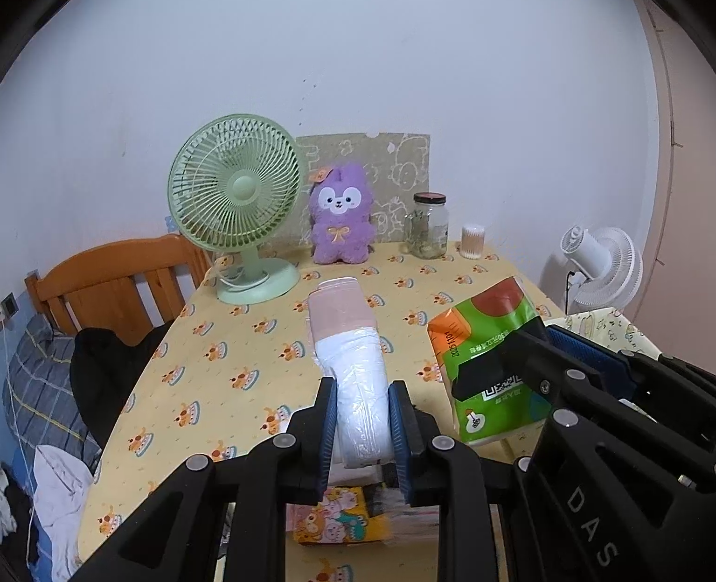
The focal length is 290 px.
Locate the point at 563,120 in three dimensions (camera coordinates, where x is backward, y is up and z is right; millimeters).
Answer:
(-575, 524, 600)

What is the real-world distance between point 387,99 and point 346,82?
0.336 feet

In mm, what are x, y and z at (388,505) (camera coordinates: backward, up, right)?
(-168, -157, 23)

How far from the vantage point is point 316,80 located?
0.524 metres

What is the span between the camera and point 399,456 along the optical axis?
80 mm

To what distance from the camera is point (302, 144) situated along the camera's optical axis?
59.9 cm

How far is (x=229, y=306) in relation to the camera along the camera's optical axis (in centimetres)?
49.6

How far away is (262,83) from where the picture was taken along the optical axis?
0.509 metres

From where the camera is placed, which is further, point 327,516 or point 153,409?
point 153,409

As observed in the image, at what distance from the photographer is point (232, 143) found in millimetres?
347

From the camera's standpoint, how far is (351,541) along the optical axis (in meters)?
0.151

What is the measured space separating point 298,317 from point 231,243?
0.530 ft

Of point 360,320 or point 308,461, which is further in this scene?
point 360,320

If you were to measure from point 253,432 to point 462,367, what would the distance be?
23.8 centimetres

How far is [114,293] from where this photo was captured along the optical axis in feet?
2.166

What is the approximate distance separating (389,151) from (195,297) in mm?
542

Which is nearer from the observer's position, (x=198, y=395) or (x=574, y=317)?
(x=574, y=317)

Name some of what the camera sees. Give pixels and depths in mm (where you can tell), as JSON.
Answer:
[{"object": "glass jar", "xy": [427, 224]}, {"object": "cartoon packet", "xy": [337, 519], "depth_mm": 165}, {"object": "purple plush", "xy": [340, 215], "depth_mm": 588}, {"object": "white roll", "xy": [357, 383], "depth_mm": 119}, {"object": "white fan", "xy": [599, 266], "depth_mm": 600}, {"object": "table", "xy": [245, 360], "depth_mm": 367}]
